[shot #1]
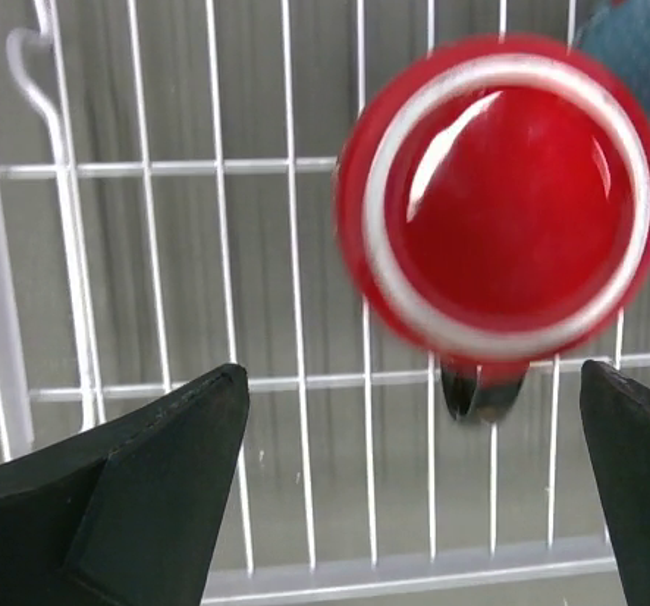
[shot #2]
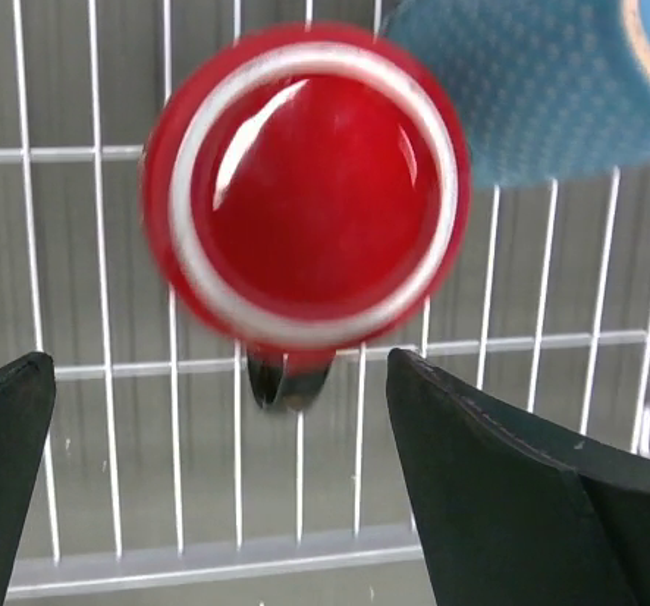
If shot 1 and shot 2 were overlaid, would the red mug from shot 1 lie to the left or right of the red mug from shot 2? Right.
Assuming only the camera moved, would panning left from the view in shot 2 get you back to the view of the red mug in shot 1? Yes.
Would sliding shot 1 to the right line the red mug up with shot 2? No.
